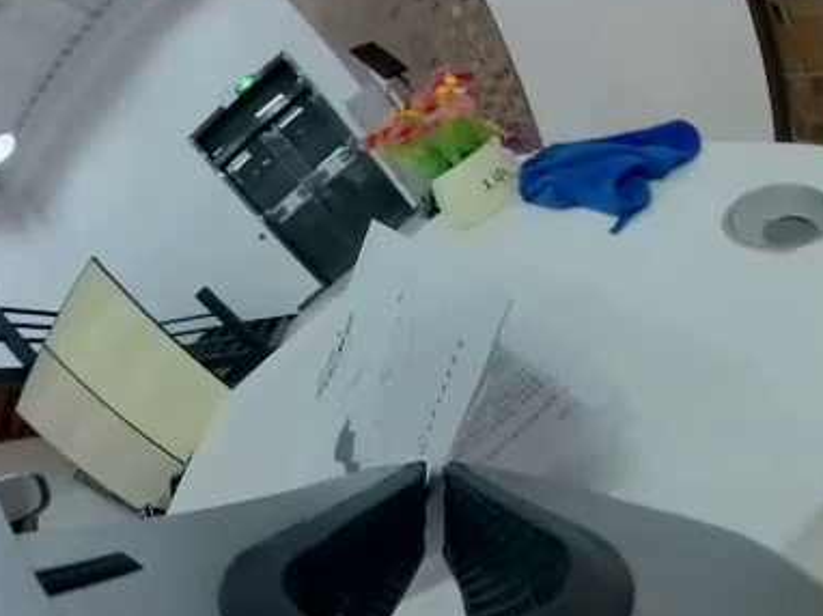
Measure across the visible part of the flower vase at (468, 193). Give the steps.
True span ≈ 11.1 cm
Edge pixels: (442, 212), (513, 162)
Apparent span = √((513 − 442)² + (212 − 162)²) = 87 px
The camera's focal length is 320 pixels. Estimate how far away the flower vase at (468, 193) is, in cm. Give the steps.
Distance from the camera = focal length × true span ÷ apparent span = 320 × 11.1 ÷ 87 = 40.8 cm
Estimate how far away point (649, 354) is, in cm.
13.3
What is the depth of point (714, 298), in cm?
12.7
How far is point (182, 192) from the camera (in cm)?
406.8
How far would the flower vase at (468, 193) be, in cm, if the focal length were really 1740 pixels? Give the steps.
Distance from the camera = focal length × true span ÷ apparent span = 1740 × 11.1 ÷ 87 = 222.0 cm
